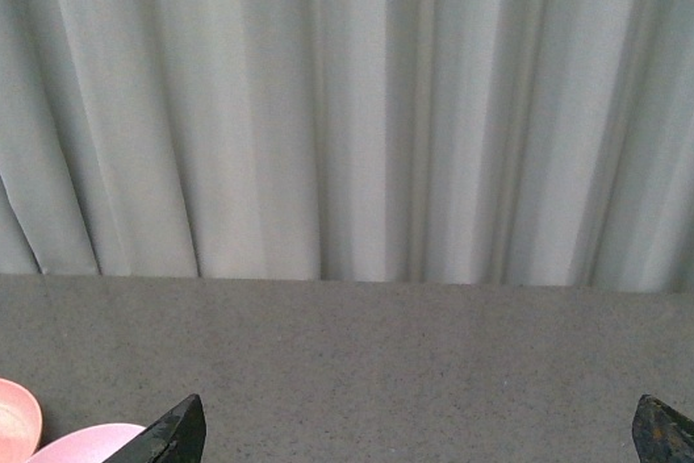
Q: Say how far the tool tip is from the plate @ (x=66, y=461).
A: 42.2 centimetres.
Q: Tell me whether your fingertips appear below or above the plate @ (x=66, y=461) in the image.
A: Above.
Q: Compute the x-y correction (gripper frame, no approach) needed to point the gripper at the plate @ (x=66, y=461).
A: Left by 25.1 centimetres / down by 26.0 centimetres.
